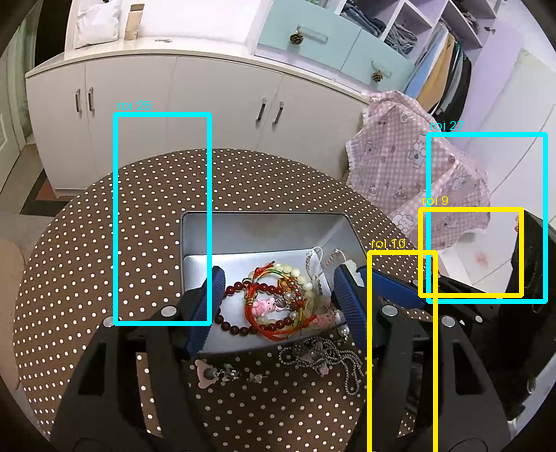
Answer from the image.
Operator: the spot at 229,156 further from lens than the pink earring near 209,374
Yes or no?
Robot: yes
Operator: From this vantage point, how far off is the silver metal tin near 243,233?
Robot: 0.174 metres
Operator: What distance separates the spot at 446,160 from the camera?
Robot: 0.543 metres
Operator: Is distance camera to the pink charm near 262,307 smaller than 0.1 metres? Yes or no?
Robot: no
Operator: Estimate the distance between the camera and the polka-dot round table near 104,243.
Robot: 0.155 metres
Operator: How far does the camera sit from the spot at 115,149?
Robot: 0.679 metres
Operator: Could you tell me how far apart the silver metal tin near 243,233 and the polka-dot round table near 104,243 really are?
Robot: 0.140 metres
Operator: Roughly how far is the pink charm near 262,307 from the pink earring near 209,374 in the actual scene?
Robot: 0.073 metres
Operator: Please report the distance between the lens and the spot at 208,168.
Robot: 0.266 metres
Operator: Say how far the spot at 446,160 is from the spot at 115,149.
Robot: 1.252 metres
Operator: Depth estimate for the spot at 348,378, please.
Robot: 0.153 metres
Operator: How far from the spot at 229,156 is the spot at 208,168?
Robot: 0.045 metres
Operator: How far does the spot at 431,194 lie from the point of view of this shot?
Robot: 0.572 metres
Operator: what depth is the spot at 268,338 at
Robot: 0.155 metres
